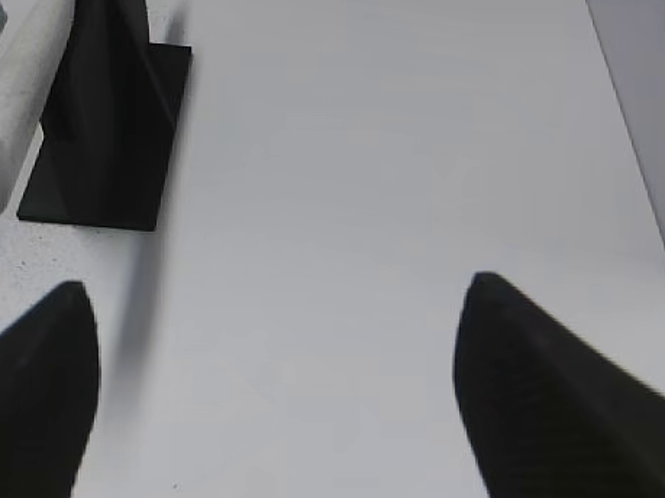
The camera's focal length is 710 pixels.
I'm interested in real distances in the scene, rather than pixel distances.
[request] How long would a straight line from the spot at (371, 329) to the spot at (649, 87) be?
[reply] roughly 25.8 centimetres
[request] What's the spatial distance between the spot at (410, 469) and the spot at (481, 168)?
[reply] roughly 20.3 centimetres
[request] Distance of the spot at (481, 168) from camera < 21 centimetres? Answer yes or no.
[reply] no
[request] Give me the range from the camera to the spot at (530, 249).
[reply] roughly 43.9 centimetres
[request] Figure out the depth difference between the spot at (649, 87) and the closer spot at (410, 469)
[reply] roughly 12.5 centimetres
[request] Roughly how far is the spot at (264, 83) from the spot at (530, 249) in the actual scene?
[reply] roughly 20.9 centimetres
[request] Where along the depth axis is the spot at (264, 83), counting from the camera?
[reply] roughly 48.8 centimetres
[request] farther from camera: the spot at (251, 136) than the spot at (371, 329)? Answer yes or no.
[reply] yes
